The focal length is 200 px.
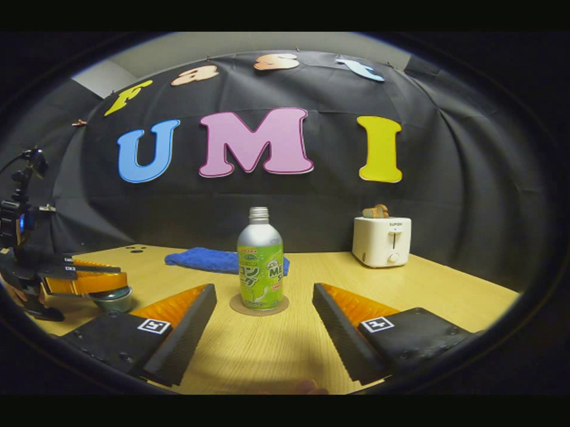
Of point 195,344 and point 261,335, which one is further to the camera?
point 261,335

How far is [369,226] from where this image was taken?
0.49m

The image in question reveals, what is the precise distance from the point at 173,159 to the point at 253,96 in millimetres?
413

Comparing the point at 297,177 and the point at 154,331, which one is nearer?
the point at 154,331

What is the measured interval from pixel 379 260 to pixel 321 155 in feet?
1.39

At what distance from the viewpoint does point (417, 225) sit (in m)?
0.64

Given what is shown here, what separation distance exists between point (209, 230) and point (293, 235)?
298 mm

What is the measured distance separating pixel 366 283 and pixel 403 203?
1.422ft

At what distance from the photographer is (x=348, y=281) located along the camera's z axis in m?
0.40

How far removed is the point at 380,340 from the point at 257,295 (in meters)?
0.23

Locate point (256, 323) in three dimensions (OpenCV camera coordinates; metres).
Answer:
(-0.037, 0.183, 0.232)

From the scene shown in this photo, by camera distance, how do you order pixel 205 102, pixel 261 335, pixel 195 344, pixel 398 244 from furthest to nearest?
pixel 205 102
pixel 398 244
pixel 261 335
pixel 195 344

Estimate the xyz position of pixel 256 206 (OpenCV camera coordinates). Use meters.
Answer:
(-0.097, -0.029, 0.632)

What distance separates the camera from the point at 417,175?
620 millimetres

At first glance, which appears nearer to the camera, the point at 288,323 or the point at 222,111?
the point at 288,323

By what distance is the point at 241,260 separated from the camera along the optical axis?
262mm

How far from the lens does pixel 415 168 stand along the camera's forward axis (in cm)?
61.6

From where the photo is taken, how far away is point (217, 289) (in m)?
0.34

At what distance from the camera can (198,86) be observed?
1.869ft

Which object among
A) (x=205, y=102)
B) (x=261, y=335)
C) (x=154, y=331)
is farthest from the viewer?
(x=205, y=102)

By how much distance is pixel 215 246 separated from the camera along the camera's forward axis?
64.7 cm

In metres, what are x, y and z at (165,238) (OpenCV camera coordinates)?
(-0.465, 0.109, 0.632)

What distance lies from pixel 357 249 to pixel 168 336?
23.35 inches
